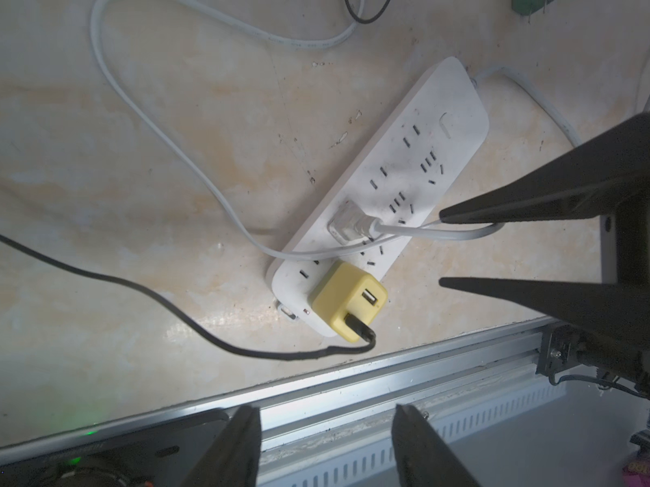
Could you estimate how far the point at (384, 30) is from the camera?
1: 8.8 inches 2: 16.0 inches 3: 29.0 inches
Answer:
1
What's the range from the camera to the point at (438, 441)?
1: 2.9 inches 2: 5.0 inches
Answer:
1
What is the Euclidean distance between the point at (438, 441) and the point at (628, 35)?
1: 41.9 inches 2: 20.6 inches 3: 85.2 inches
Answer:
2
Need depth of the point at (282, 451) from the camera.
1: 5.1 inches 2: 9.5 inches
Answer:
2
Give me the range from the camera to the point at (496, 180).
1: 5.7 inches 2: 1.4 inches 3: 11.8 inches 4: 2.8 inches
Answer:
3
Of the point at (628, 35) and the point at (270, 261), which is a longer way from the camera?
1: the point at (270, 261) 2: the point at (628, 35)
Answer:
2
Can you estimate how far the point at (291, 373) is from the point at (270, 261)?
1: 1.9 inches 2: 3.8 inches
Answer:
2
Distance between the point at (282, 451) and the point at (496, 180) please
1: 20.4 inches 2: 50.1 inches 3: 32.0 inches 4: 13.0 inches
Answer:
4
